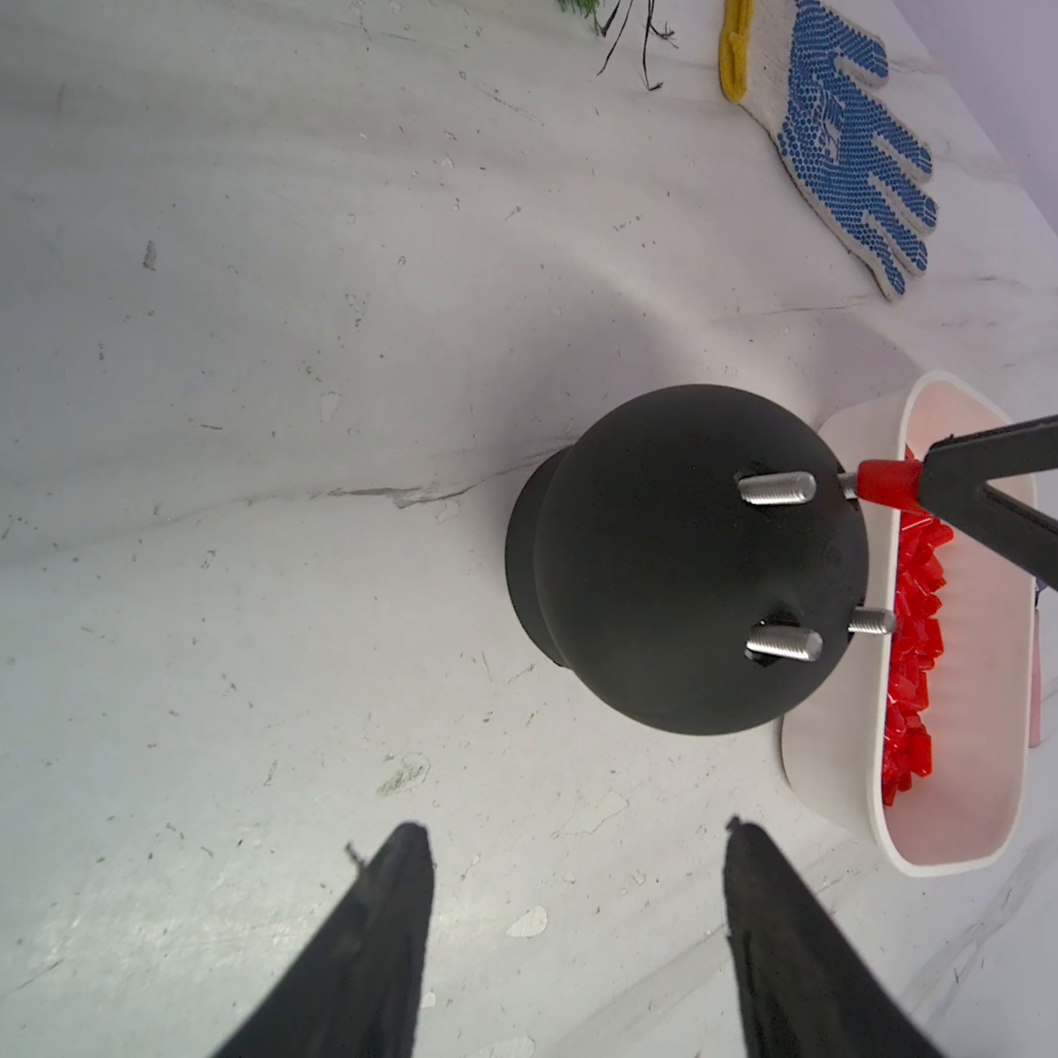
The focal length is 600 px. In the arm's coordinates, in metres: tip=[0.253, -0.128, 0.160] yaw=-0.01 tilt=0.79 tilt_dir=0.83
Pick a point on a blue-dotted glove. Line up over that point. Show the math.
Blue-dotted glove: at (845, 146)
Spot straight below the gripper: (365, 704)
Gap right in the image ≈ 0.286 m
Gap up in the image ≈ 0.301 m
Image right, in the arm's axes = (cos(yaw), sin(yaw)) = (cos(-0.01), sin(-0.01)) = (1.000, -0.010)
Image up, in the arm's axes = (-sin(yaw), cos(yaw)) = (0.010, 1.000)
Move = gap right * image right + gap up * image up = 0.286 * (1.000, -0.010) + 0.301 * (0.010, 1.000) = (0.289, 0.298) m
Goal = tip + move = (0.253, -0.128) + (0.289, 0.298) = (0.542, 0.170) m
Distance to move = sqrt(0.289^2 + 0.298^2) = 0.415 m
Lined up before the move (within 0.02 m)? 0.415 >= 0.02, so no
